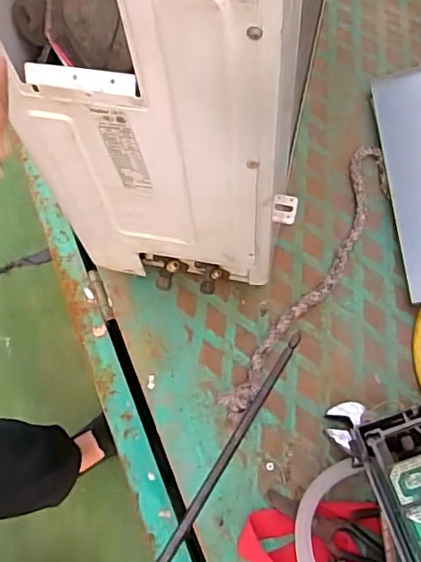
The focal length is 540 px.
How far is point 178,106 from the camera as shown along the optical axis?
1.376 ft

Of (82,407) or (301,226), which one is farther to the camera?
(82,407)

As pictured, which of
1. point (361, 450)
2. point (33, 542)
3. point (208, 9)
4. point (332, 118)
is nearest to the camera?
point (208, 9)

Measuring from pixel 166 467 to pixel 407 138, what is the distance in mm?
598

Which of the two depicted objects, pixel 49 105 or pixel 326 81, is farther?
pixel 326 81

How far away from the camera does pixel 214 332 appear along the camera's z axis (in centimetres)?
76.1

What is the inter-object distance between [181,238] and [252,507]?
1.099 feet

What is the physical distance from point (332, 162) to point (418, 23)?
378 mm

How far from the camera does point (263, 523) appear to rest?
664 millimetres

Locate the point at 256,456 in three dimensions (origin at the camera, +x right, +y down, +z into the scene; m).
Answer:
(0.059, 0.219, 0.699)

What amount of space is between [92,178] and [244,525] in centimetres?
43.9

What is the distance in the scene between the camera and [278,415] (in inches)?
28.07

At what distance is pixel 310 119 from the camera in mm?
882

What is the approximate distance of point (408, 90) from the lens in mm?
848

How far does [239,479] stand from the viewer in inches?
27.26

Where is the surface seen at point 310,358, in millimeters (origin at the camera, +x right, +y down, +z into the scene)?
(137, 105, 745)

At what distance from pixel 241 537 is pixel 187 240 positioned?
35.5cm

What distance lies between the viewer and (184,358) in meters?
0.75

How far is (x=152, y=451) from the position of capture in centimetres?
71.7

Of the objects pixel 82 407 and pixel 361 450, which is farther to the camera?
pixel 82 407

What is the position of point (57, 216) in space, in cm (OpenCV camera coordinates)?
(-23.7, -10.2, 85.8)

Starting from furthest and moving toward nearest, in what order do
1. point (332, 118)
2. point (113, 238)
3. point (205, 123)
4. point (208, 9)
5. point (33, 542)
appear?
point (33, 542), point (332, 118), point (113, 238), point (205, 123), point (208, 9)

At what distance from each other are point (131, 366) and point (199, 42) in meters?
0.50
